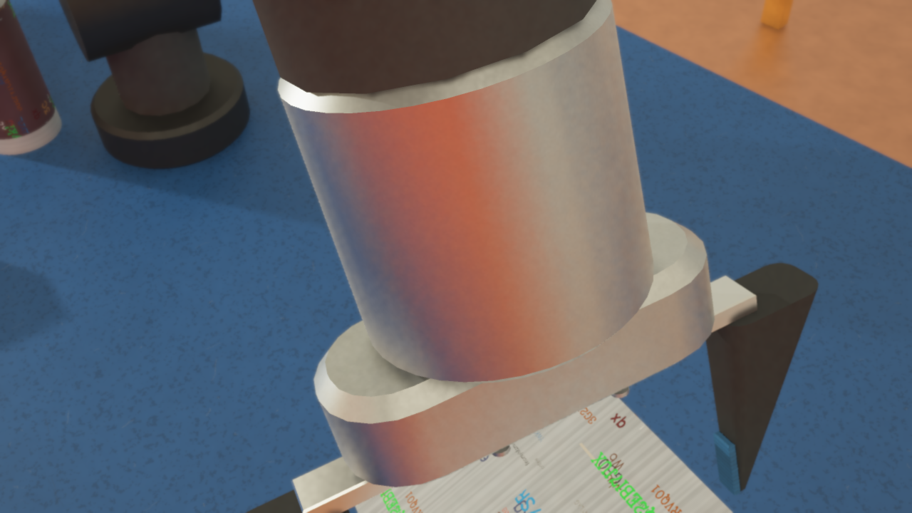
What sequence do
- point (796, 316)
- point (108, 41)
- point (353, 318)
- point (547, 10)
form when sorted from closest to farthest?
1. point (547, 10)
2. point (796, 316)
3. point (353, 318)
4. point (108, 41)

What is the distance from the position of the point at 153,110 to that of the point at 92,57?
0.064 m

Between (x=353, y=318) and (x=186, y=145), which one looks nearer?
(x=353, y=318)

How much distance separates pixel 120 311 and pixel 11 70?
22.0 cm

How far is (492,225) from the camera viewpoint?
0.565ft

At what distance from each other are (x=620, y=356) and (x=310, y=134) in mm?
92

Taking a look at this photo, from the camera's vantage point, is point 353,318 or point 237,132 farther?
point 237,132

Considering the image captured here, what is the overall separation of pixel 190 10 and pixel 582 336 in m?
0.518

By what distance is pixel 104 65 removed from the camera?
790mm

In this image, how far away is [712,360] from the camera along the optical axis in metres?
0.263

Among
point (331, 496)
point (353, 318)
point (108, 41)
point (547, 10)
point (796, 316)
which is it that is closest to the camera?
point (547, 10)

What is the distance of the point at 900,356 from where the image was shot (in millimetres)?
534

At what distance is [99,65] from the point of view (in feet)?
2.592

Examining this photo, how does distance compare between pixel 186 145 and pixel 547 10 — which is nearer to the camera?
pixel 547 10

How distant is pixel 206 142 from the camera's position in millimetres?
678

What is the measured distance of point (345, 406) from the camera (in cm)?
20.5

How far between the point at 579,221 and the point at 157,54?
538 mm

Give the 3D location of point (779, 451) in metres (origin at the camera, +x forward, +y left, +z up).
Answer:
(0.492, -0.177, -0.106)

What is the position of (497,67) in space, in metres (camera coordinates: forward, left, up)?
(0.160, -0.007, 0.034)

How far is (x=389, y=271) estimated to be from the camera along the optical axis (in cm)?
18.4

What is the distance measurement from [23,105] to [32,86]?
0.051ft

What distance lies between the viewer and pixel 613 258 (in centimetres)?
18.8

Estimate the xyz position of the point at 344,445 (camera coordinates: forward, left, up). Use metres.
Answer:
(0.212, 0.026, -0.045)
